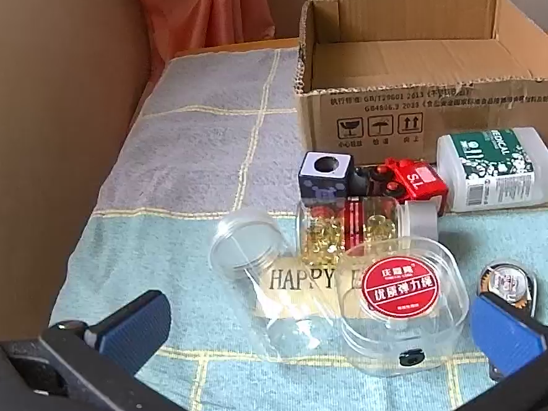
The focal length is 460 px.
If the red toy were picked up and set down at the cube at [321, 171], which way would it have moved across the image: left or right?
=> Left.
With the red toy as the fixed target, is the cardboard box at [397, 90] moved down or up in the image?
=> Down.
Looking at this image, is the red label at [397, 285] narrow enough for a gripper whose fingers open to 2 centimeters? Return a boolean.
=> False
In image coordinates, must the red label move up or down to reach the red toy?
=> Up.
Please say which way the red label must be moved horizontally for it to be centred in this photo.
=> Left.
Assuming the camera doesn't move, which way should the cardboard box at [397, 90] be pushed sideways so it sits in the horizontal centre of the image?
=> Left.
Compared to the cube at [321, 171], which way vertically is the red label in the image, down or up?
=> Down.
